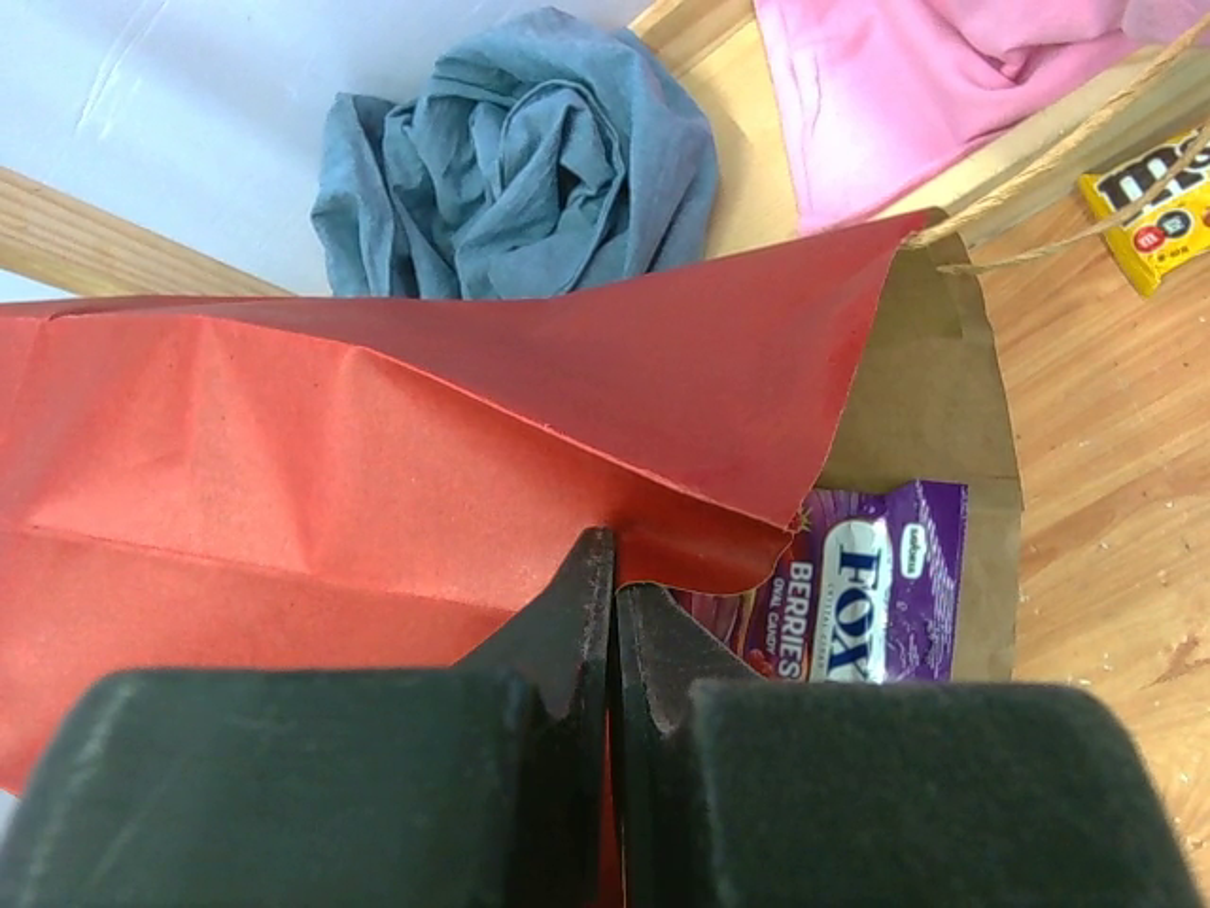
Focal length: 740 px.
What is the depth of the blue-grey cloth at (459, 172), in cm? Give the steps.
Real span ≈ 23.1 cm
Opposite edges: (315, 205), (704, 116)
Span in pixels = √((704 − 315)² + (205 − 116)²) = 399 px
Distance = focal length × real span ÷ span in pixels = 740 × 23.1 ÷ 399 = 42.8 cm
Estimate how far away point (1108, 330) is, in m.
0.333
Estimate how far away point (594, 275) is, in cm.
40.7
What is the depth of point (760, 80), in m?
0.460
